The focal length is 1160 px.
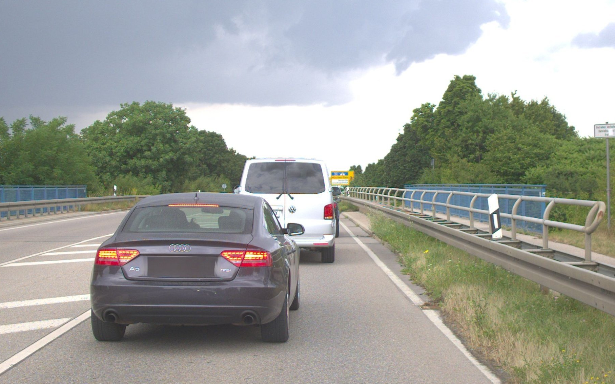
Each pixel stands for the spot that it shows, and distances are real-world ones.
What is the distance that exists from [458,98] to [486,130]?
326 cm

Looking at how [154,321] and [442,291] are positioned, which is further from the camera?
[442,291]

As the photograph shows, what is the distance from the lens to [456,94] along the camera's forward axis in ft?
218

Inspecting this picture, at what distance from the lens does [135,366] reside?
9642 mm

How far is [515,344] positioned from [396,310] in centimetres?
395

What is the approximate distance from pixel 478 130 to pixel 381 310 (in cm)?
5042

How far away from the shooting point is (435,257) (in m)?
18.4

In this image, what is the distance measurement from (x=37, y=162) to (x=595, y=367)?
5120cm

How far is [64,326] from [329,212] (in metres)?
9.40

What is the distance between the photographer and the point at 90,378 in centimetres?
909

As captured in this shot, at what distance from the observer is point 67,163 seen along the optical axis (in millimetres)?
58895

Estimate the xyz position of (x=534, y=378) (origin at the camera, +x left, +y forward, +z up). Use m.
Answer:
(-1.65, 8.47, -1.35)

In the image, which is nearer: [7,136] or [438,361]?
[438,361]

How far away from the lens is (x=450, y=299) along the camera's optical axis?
46.4ft

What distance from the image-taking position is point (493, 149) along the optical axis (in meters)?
64.8

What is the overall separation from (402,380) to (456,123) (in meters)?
56.8

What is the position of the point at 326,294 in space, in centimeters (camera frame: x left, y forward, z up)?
(-26, 1592, -139)

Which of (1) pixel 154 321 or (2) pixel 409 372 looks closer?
(2) pixel 409 372

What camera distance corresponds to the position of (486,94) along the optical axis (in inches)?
2614

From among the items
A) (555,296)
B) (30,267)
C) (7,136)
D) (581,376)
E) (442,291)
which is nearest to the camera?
(581,376)

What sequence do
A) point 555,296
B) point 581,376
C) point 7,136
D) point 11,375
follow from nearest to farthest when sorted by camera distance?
point 581,376, point 11,375, point 555,296, point 7,136

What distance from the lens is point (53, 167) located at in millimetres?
57612

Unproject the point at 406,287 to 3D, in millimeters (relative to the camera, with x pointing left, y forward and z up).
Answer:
(-1438, 16870, -1383)
